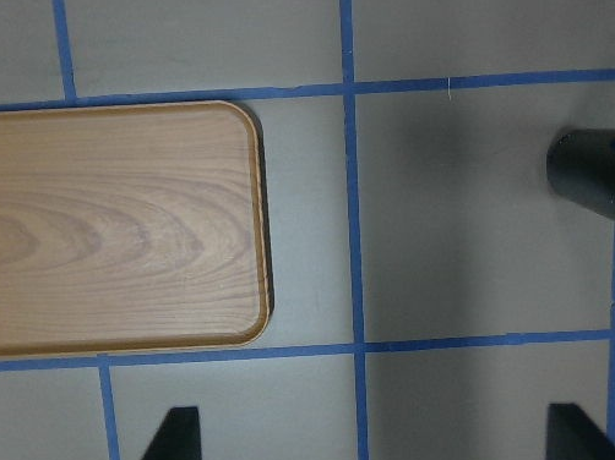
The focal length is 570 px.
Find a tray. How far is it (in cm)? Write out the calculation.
Location: (105, 228)
Edge pixels: (91, 108), (103, 349)
Apparent size = sqrt((103 - 91)**2 + (349 - 108)**2) = 241 px
Actual size ~ 22.4 cm
Depth = focal length * actual size / apparent size = 570 * 22.4 / 241 = 53.0 cm
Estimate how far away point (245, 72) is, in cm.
49.3
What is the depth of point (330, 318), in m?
0.53
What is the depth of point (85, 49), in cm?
48.8
